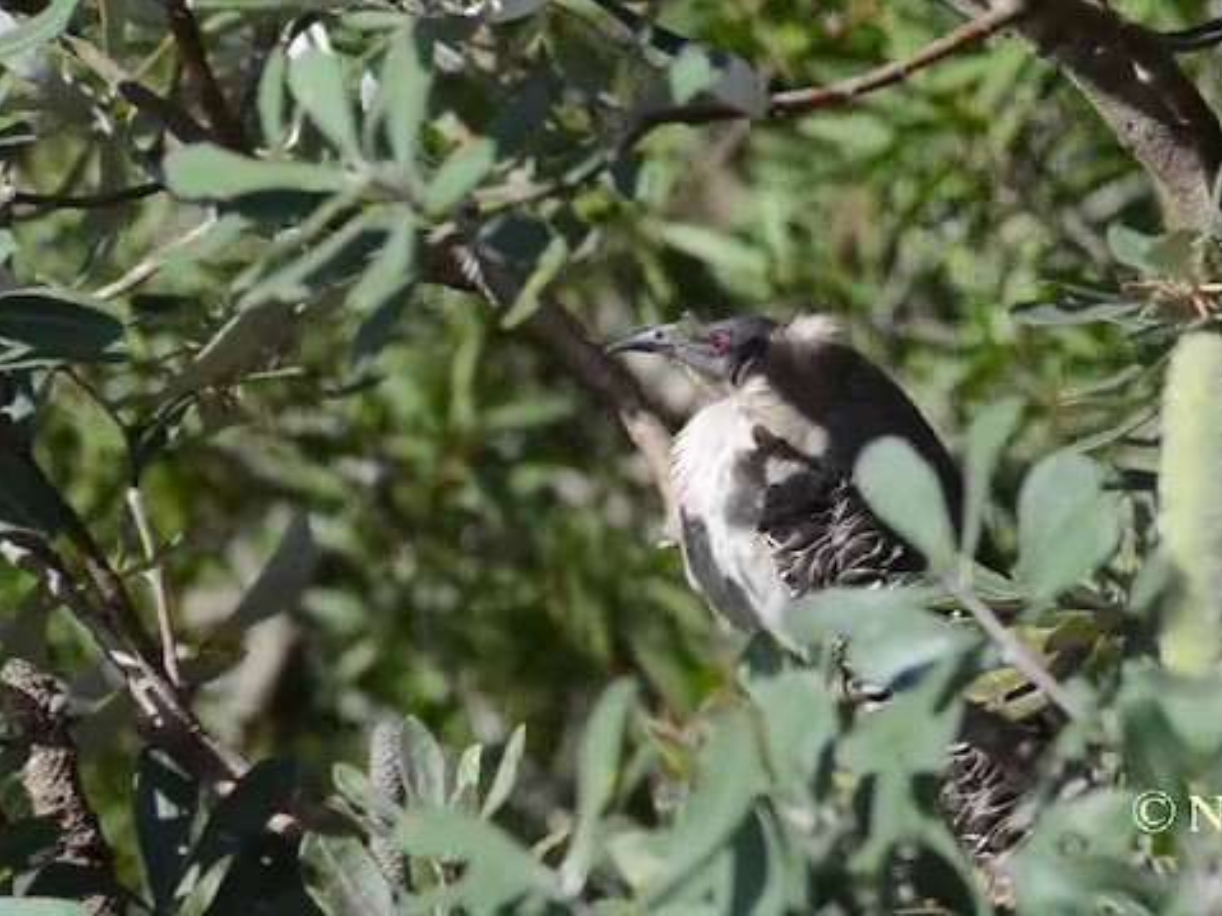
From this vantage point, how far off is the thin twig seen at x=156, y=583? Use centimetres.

118.9 centimeters.

